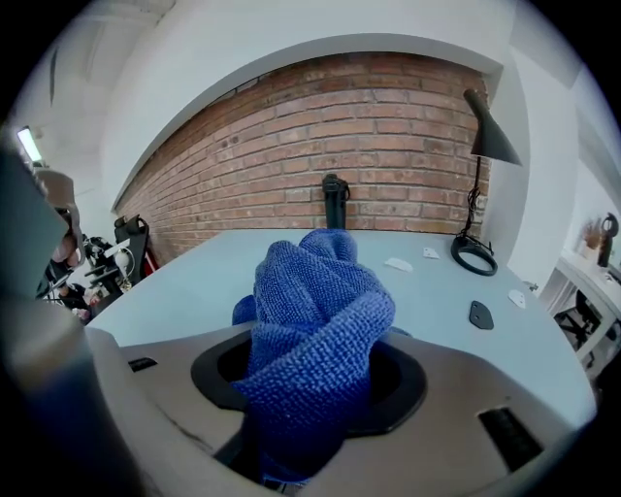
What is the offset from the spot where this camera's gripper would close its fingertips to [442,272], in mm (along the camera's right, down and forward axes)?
(328, 7, 176)

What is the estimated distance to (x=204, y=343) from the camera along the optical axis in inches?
2.38

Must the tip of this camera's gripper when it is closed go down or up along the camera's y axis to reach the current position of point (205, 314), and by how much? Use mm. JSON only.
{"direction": "down", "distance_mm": 86}

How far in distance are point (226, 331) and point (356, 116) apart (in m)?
0.633

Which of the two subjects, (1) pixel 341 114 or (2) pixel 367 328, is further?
(1) pixel 341 114

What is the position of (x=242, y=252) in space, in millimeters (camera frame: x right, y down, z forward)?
(-244, 19, 491)

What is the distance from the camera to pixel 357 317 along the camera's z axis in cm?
6.3

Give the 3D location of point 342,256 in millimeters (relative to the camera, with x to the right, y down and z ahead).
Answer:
(21, 6, 100)

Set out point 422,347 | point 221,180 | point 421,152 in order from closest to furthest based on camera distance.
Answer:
point 422,347
point 421,152
point 221,180

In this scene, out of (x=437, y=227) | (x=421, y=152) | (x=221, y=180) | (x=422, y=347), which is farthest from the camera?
(x=221, y=180)

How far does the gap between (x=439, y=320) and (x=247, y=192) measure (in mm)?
795

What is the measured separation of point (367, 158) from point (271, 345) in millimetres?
574

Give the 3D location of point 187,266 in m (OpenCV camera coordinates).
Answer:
(-0.448, 0.069, 0.440)

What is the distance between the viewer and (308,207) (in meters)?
0.599

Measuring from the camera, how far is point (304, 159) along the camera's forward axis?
0.516 m

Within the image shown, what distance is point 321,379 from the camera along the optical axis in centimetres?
4.8

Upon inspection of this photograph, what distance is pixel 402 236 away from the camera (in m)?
0.484

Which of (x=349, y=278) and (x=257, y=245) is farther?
(x=257, y=245)

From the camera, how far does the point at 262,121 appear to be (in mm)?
482

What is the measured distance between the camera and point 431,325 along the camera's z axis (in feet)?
0.591

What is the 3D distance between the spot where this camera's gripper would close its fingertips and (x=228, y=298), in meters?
0.262

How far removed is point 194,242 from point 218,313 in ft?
3.352

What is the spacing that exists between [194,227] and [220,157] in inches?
22.40

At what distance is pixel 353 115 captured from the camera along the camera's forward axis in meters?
0.397

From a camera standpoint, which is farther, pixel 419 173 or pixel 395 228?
pixel 395 228

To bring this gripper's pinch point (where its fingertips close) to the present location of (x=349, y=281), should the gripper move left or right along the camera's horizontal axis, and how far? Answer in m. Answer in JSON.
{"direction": "right", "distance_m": 0.030}

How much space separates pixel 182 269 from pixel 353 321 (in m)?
0.598
